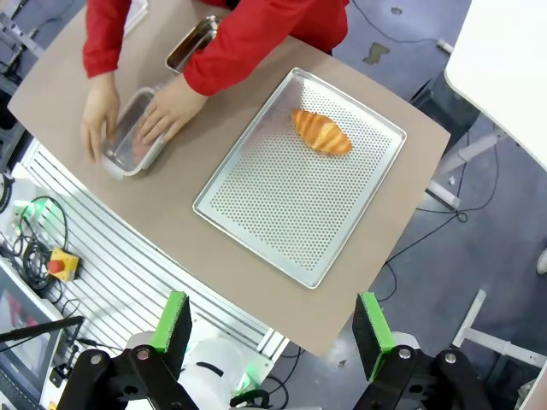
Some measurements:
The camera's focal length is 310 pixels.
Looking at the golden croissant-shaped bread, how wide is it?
approximately 72 millimeters

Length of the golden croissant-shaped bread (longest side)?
approximately 146 millimeters

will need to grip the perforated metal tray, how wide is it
approximately 311 millimeters

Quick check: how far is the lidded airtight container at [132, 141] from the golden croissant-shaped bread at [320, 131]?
approximately 419 millimeters

